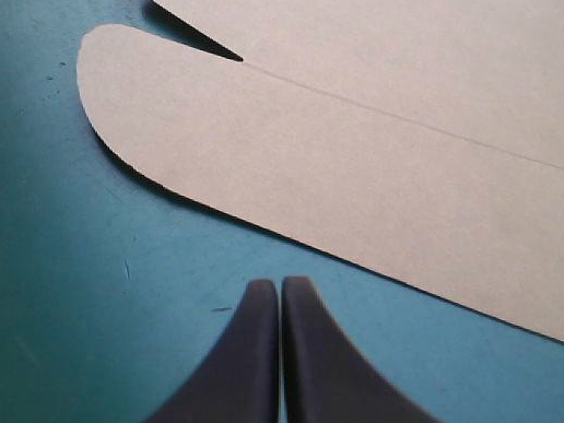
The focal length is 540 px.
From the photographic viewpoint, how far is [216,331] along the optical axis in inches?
10.12

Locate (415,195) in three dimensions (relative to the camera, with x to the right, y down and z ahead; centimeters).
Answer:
(7.5, -0.9, 30.5)

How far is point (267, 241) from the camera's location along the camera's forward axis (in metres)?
0.282

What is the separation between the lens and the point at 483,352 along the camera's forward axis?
264mm

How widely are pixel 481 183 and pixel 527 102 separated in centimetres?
7.7

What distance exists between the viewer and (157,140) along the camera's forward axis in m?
0.308

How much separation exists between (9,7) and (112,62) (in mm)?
85

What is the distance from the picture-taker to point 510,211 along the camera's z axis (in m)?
0.305

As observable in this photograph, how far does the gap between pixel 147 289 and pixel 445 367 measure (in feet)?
0.476

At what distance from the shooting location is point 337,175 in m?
0.307

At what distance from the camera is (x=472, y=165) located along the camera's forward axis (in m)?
0.319

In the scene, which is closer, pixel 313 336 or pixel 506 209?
pixel 313 336

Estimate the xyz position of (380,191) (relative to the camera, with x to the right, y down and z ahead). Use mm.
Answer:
(56, -11, 304)

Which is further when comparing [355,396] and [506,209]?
[506,209]

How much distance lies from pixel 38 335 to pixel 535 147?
0.954ft

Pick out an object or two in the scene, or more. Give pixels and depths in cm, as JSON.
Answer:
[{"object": "teal-green cover", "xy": [18, 269], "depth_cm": 26.4}]

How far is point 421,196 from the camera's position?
0.305 m
